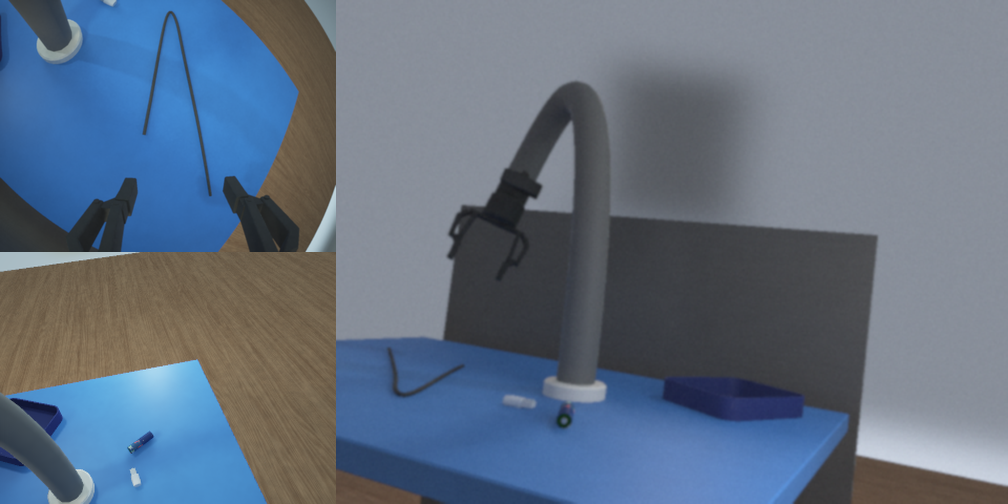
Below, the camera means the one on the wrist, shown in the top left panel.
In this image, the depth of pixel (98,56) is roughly 11.1 in.
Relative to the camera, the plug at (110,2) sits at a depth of 11.0 in.
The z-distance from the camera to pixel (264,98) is 15.7 in.
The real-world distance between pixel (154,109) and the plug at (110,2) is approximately 9.5 in.
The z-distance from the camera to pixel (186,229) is 12.7 in.
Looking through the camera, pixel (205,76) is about 13.6 in away.
